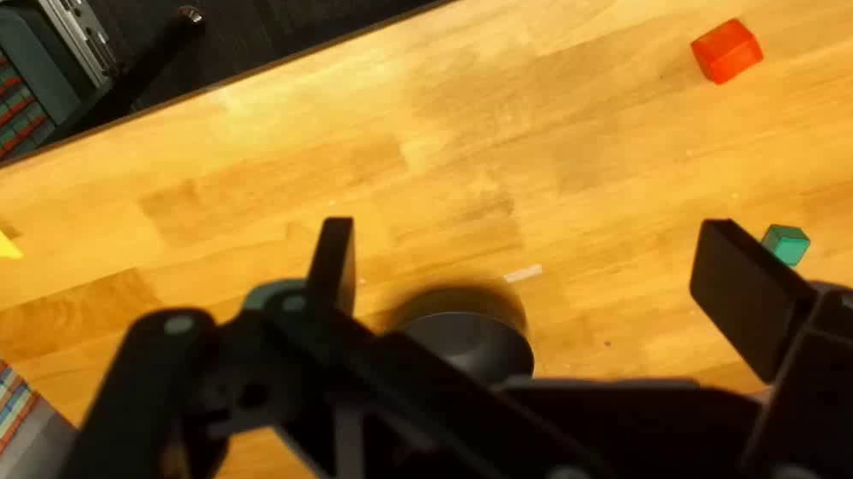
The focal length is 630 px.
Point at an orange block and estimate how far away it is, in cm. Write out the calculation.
Location: (726, 49)
Opposite edges: (714, 29), (739, 72)
Apparent size = sqrt((739 - 714)**2 + (72 - 29)**2) = 50 px
Actual size ~ 4.3 cm
Depth = focal length * actual size / apparent size = 630 * 4.3 / 50 = 54.2 cm
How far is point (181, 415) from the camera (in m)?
0.087
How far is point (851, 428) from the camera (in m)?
0.079
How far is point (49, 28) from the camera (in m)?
1.202
